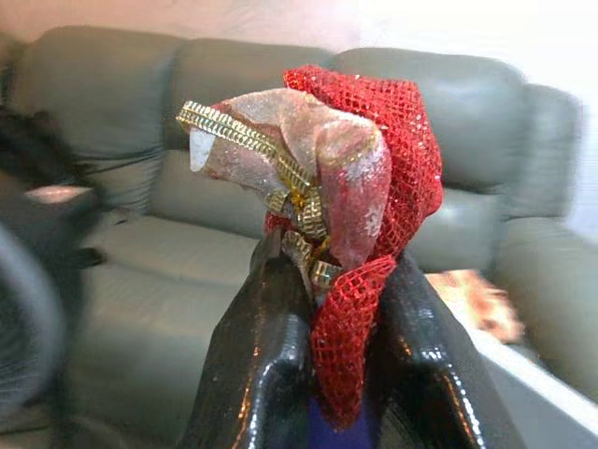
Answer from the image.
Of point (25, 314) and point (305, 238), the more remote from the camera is point (25, 314).
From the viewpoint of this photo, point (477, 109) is 92 centimeters away.
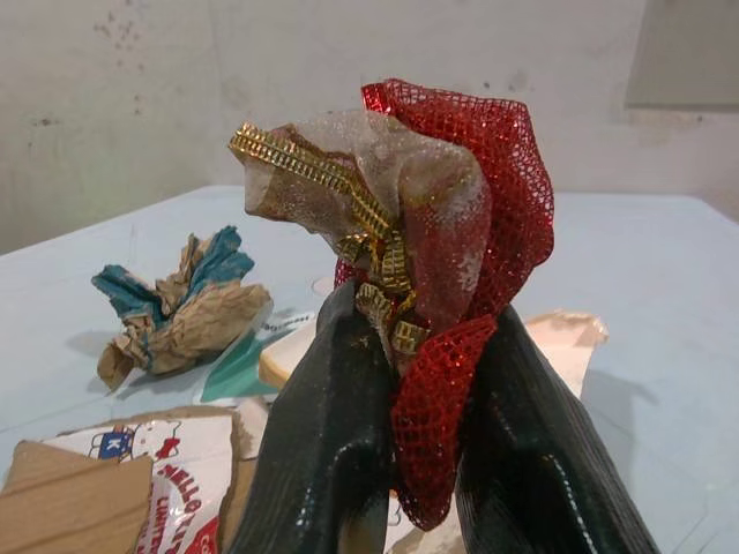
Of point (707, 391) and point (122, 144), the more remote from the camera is point (122, 144).
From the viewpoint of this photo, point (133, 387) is 27 centimeters away.
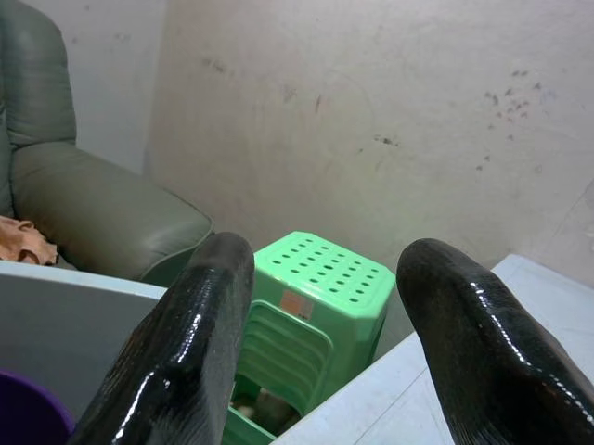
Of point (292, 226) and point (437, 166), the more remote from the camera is point (292, 226).
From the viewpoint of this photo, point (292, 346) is 69 centimeters away.
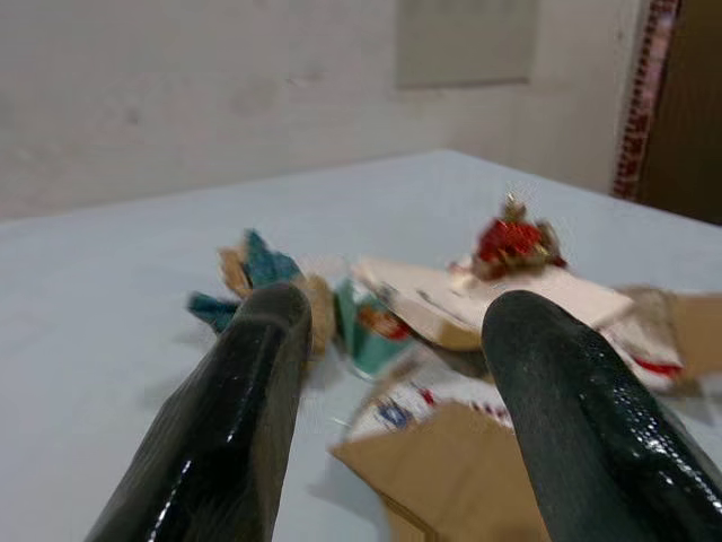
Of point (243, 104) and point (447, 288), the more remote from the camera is point (243, 104).
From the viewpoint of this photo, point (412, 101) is 86 centimeters away.
